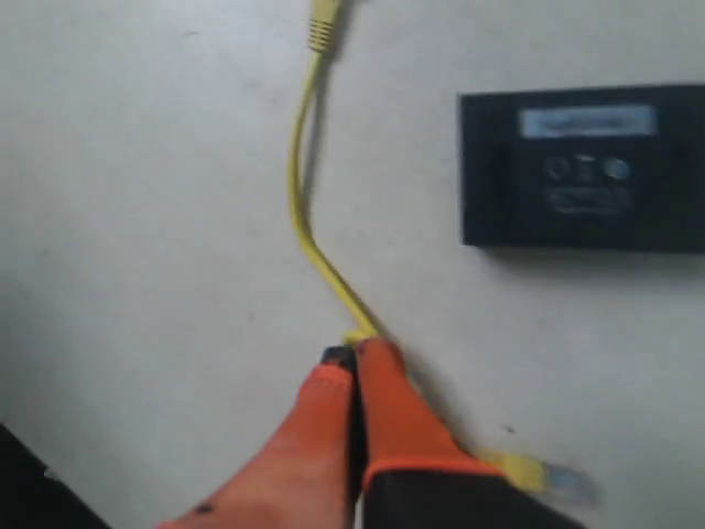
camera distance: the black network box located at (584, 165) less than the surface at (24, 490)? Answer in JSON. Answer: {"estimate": true}
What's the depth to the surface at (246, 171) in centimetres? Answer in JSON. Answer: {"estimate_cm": 24.4}
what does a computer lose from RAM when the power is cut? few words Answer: All the data held there
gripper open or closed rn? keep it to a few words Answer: Closed, or nearly so
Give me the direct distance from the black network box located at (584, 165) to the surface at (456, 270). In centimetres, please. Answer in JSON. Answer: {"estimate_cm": 6.3}
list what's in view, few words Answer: Yellow cable, black box, orange gripper fingers
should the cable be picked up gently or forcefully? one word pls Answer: Gently
